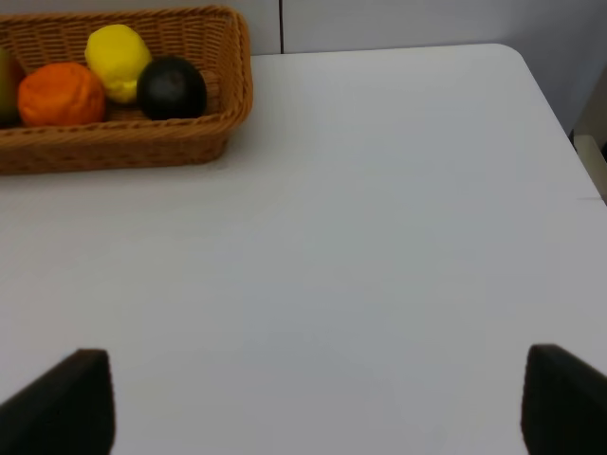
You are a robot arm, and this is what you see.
Q: What's the distance to the tan basket located at 122,150 from the camera position? In inches, please. Leave out the unit.
A: 19.6
Q: What gripper opening do I need for the lemon located at 117,60? In inches, please. Leave out the unit.
A: 2.2
Q: Give an estimate of the distance between the tan basket located at 122,150 and the lemon located at 117,60. In inches, please. Leave out the unit.
A: 3.7
Q: what depth is the lemon located at 117,60 at
In inches, please. Leave out the unit.
A: 20.8
